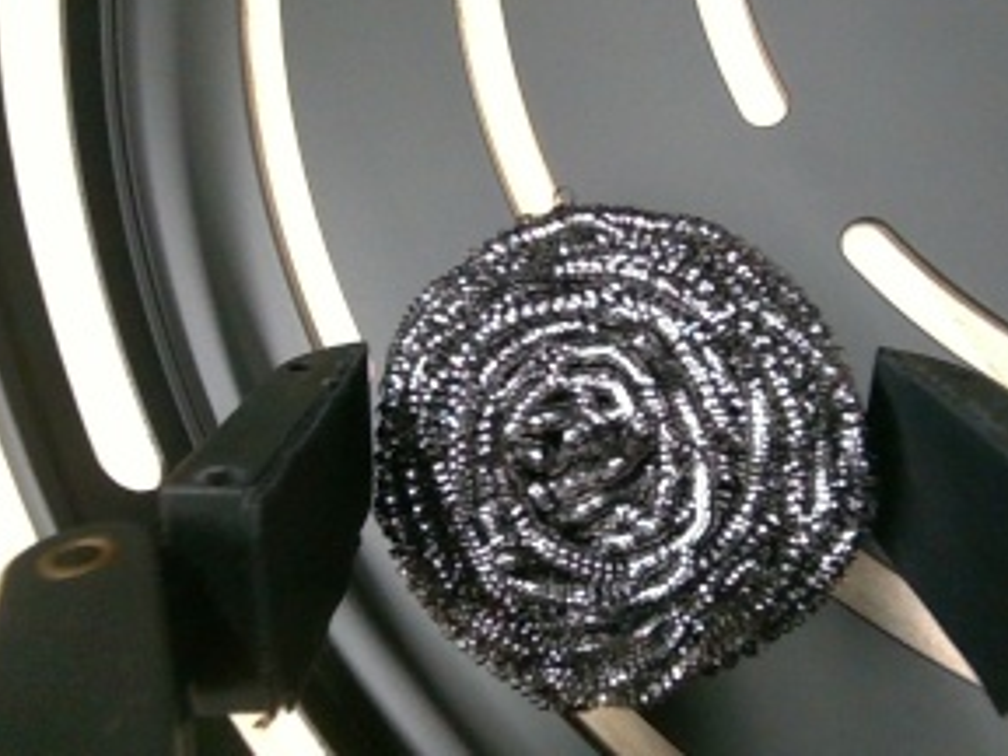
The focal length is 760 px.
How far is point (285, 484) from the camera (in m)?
0.068
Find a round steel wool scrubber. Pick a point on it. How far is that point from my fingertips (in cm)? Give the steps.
Where the fingertips would meet: at (600, 394), depth ≈ 11.2 cm
Round steel wool scrubber: at (617, 449), depth ≈ 7.3 cm
Forward = object depth − fingertip depth = 7.3 − 11.2 = -3.9 cm
Right of the fingertips ≈ -0.2 cm
Down from the fingertips ≈ 0.2 cm
Total distance = √(forward² + right² + down²) = √((-3.9)² + (-0.2)² + 0.2²) = 3.9 cm
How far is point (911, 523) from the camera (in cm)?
8.2
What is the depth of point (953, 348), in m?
0.113
